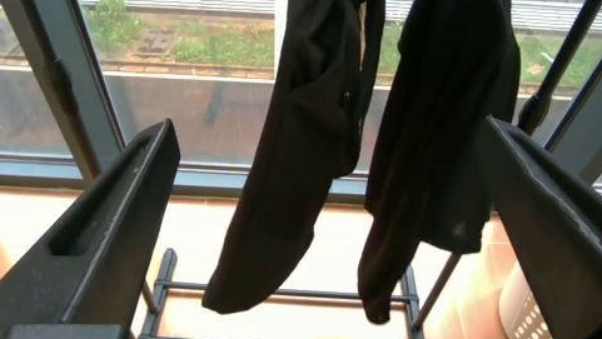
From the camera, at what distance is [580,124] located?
101.9cm

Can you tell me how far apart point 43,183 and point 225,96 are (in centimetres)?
84.2

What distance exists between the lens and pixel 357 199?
4.944 ft

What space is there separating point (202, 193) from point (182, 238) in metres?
0.182

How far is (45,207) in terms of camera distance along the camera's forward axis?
1472mm

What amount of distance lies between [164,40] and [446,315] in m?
1.138

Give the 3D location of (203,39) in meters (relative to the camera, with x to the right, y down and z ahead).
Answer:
(-0.253, -0.338, 1.035)

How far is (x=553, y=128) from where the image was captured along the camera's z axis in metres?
1.127

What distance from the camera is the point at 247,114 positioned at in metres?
1.266

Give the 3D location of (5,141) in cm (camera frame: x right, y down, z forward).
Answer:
(-108.2, -10.1, 146.9)

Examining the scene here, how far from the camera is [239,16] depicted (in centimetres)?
99.4

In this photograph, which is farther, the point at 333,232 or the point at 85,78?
the point at 333,232

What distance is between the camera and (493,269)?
4.554 ft

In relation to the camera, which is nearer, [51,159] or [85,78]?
[85,78]

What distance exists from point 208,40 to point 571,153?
98.7cm

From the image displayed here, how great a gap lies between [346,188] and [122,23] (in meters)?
0.909

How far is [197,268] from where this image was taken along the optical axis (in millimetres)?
1336

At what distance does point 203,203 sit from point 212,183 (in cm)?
9.7

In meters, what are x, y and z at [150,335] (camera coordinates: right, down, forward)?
(-0.426, 0.470, 1.169)

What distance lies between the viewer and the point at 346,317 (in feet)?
4.073
